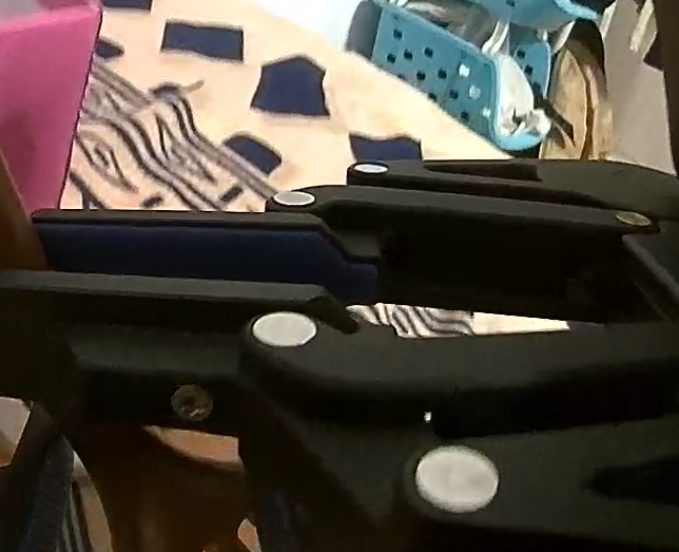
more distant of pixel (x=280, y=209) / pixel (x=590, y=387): pixel (x=280, y=209)
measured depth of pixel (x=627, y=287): 10.3 cm
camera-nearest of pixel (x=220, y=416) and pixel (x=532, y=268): pixel (x=220, y=416)
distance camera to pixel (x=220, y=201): 28.5 cm
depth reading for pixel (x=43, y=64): 15.2 cm
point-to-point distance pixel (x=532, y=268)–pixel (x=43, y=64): 13.0 cm
